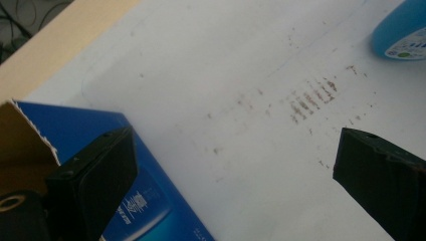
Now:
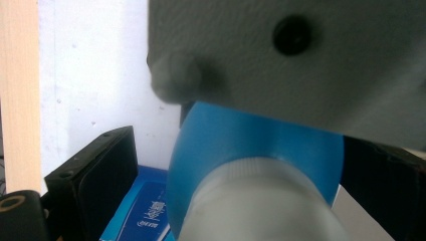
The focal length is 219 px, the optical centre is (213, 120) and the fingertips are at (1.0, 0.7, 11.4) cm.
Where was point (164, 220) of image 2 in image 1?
[146, 217]
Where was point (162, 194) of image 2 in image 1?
[150, 190]
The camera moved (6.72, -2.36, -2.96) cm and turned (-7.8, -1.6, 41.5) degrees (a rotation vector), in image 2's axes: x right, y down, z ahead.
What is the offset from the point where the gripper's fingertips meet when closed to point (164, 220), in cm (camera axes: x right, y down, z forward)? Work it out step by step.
Match in image 1: (146, 217)
Lens distortion: small
With the camera's turn undone = (146, 217) rotated by (7.8, 1.6, -41.5) degrees = (222, 201)
Disparity in x = 222 - 164 = 58 px
Pixels from centre = 222 - 213 = 9 px
Depth = (focal length * move right - pixels from centre * move ahead) / disparity = (219 * 6.72 - 9 * (-2.96)) / 58 = (1471.68 - (-26.64)) / 58 = 1498.32 / 58 = 25.8 cm
Right of the camera = (x - centre x) * depth / focal length = (164 - 213) * 25.8 / 219 = -5.8 cm
Down from the camera = (y - centre y) * depth / focal length = (220 - 120) * 25.8 / 219 = 11.8 cm
Offset = (right, down, depth) - fingertips = (-5.8, 11.8, 25.8) - (1.0, 0.7, 11.4) = (-6.8, 11.1, 14.4) cm
Would closing now pinch that exact spot? no
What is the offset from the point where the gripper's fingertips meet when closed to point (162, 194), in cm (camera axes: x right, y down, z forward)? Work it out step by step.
Match in image 1: (150, 190)
Lens distortion: small
With the camera's turn undone = (150, 190) rotated by (7.8, 1.6, -41.5) degrees = (208, 181)
Disparity in x = 208 - 162 = 46 px
Pixels from centre = 208 - 213 = -5 px
Depth = (focal length * move right - pixels from centre * move ahead) / disparity = (219 * 6.72 - (-5) * (-2.96)) / 46 = (1471.68 - 14.8) / 46 = 1456.88 / 46 = 31.7 cm
Right of the camera = (x - centre x) * depth / focal length = (162 - 213) * 31.7 / 219 = -7.4 cm
Down from the camera = (y - centre y) * depth / focal length = (194 - 120) * 31.7 / 219 = 10.7 cm
Offset = (right, down, depth) - fingertips = (-7.4, 10.7, 31.7) - (1.0, 0.7, 11.4) = (-8.4, 10.0, 20.3) cm
Would closing now pinch that exact spot? no
